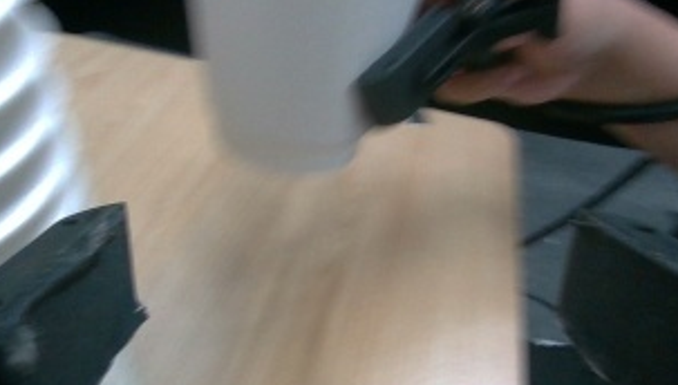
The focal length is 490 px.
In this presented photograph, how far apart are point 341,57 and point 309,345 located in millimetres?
185

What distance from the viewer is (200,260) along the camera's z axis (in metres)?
0.320

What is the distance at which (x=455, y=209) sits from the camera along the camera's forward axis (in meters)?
0.388

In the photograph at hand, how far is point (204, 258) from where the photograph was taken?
12.66 inches

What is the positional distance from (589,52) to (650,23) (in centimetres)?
3.7

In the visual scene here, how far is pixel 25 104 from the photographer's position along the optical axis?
0.105 meters

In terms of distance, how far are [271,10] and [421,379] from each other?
8.49 inches

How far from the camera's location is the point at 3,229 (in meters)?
0.103

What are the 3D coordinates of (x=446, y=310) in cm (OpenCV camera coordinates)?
(6.8, 7.5, 31.3)

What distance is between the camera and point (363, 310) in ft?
1.001

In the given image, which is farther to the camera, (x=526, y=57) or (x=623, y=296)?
(x=526, y=57)

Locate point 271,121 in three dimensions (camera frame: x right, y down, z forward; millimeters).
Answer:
(-23, -24, 164)

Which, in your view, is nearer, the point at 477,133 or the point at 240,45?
the point at 240,45

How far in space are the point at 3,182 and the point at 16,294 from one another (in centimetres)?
4.9

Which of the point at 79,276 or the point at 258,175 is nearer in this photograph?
the point at 79,276

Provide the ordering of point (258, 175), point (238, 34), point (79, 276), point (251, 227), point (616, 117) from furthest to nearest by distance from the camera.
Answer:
point (258, 175) > point (251, 227) > point (616, 117) > point (238, 34) > point (79, 276)

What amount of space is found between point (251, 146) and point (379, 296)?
17.4 centimetres

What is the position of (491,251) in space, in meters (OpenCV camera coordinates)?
(0.109, 0.043, 0.357)

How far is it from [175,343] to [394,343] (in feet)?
0.422

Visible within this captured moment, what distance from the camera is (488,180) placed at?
1.382ft

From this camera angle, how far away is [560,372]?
308mm

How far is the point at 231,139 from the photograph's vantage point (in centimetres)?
17.8

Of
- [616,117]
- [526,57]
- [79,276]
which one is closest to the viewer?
[79,276]
